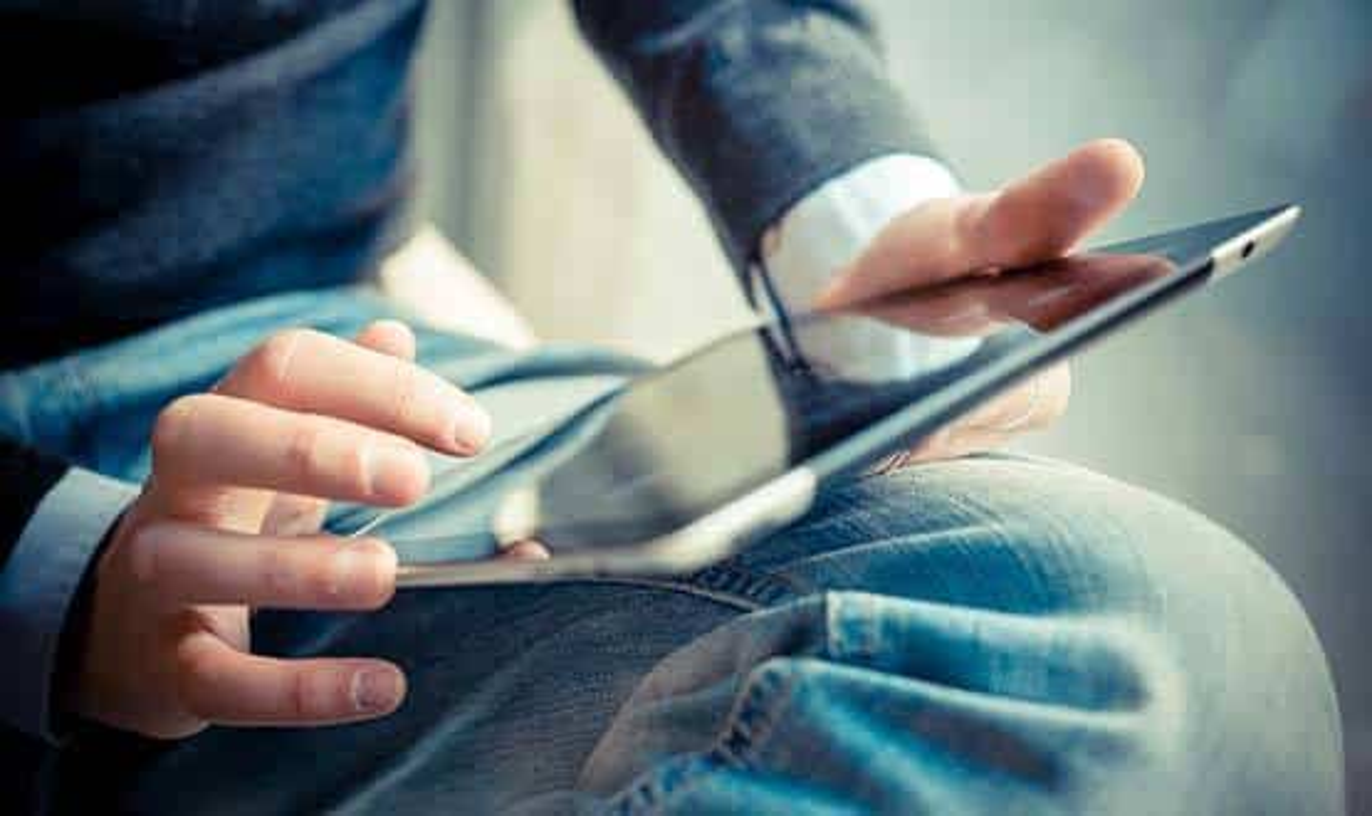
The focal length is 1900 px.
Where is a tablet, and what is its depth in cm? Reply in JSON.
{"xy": [821, 406], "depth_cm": 45.4}
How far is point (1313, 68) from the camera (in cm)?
68.1
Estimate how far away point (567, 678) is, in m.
0.522
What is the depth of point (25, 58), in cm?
64.5
